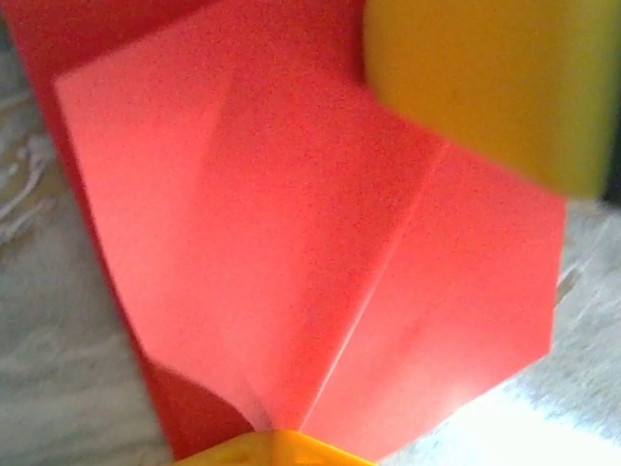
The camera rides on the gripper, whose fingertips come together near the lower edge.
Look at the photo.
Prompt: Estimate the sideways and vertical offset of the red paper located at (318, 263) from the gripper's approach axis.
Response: 8 mm to the right and 38 mm up

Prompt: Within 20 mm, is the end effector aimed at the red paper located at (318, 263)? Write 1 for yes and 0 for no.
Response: 0

